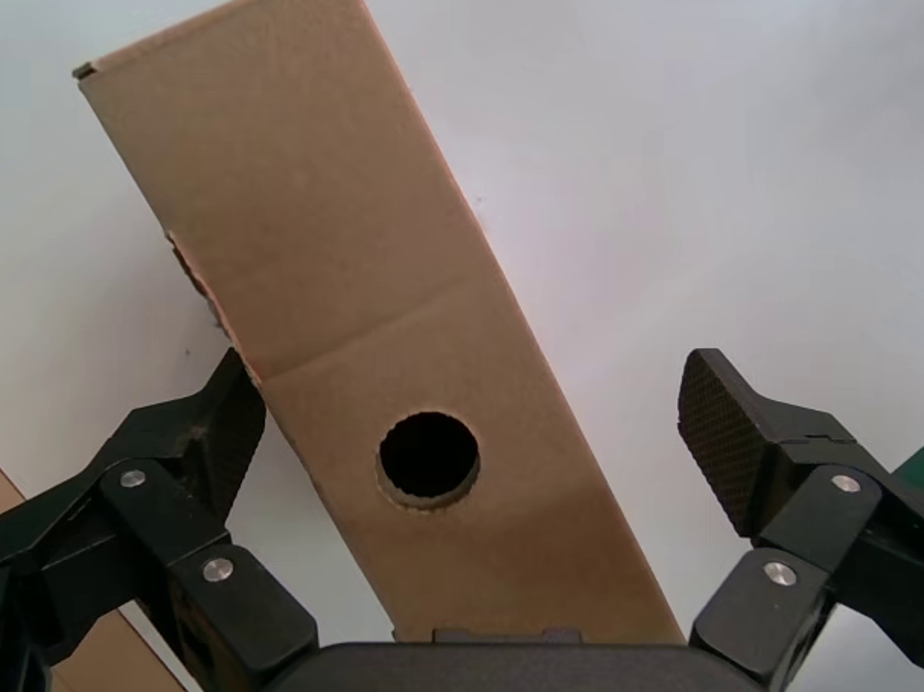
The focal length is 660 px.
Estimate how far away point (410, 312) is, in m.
0.127
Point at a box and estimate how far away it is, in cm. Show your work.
Pixel: (254, 105)
Edge pixels: (271, 408), (509, 288)
Span in the image = sqrt((509 - 271)^2 + (408 - 288)^2) = 267 px
Physical span: about 5.1 cm
Distance = focal length * physical span / span in the image = 660 * 5.1 / 267 = 12.6 cm
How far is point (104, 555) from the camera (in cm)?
10.1
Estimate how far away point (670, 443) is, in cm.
34.6
